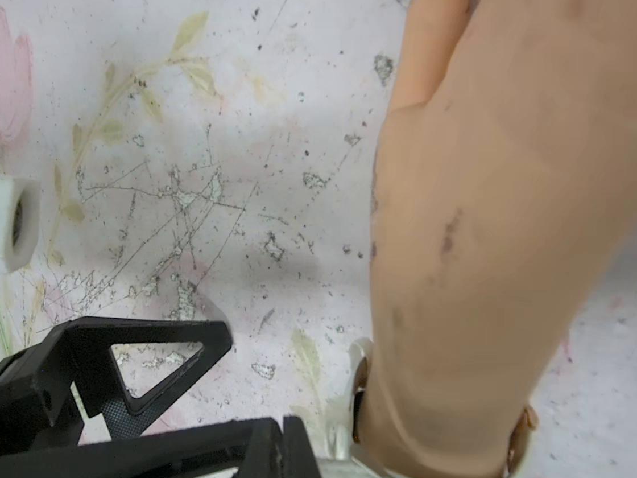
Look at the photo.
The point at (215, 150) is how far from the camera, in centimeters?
Approximately 19.3 cm.
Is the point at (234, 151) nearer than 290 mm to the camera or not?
Yes.
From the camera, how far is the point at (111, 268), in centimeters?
Approximately 25.6 cm.
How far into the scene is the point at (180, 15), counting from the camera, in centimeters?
Approximately 18.9 cm.
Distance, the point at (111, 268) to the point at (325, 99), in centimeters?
Approximately 19.2 cm.
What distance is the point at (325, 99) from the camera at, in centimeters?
Approximately 16.0 cm.
